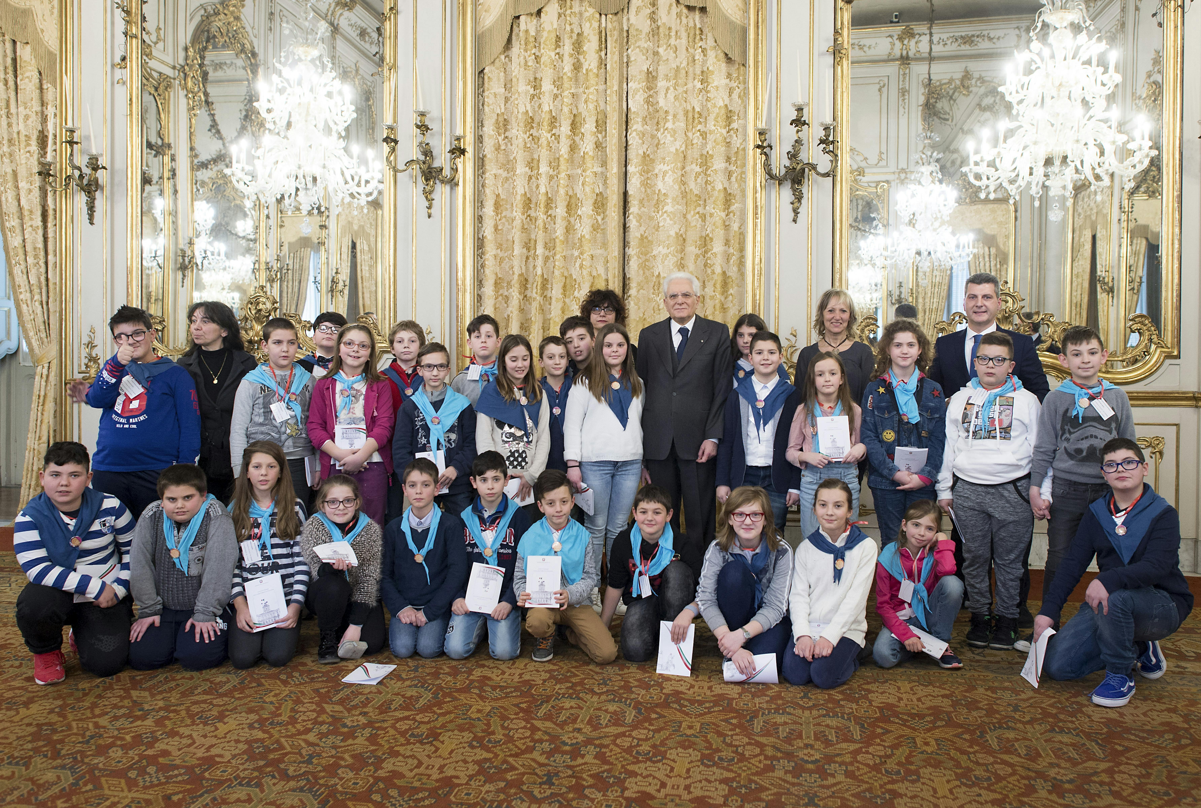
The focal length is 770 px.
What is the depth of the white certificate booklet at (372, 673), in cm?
293.4
